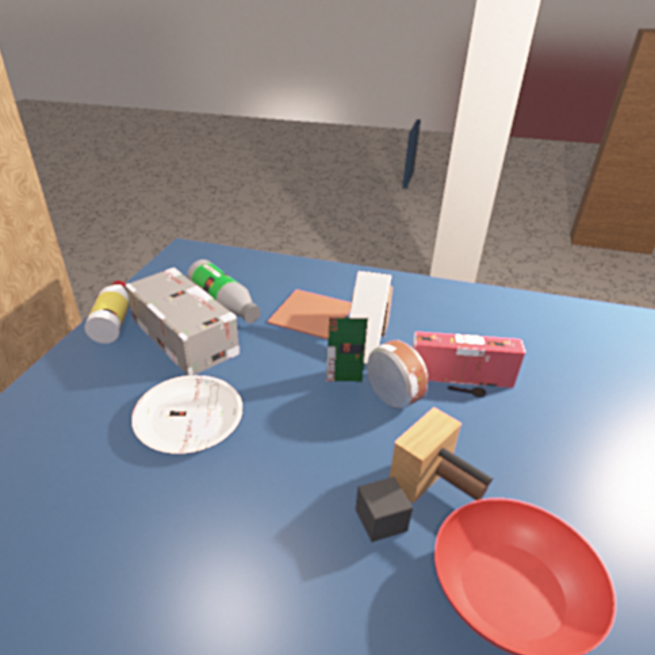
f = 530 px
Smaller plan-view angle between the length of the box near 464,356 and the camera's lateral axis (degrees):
5
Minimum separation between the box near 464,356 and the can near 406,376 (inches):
1.1
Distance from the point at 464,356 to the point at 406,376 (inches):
4.4
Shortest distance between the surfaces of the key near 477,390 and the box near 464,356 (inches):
0.3
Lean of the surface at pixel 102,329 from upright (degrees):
0
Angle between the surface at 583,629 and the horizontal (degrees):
41
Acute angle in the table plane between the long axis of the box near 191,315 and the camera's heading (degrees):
43
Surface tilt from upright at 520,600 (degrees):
90
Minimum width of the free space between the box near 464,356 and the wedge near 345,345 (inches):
2.6
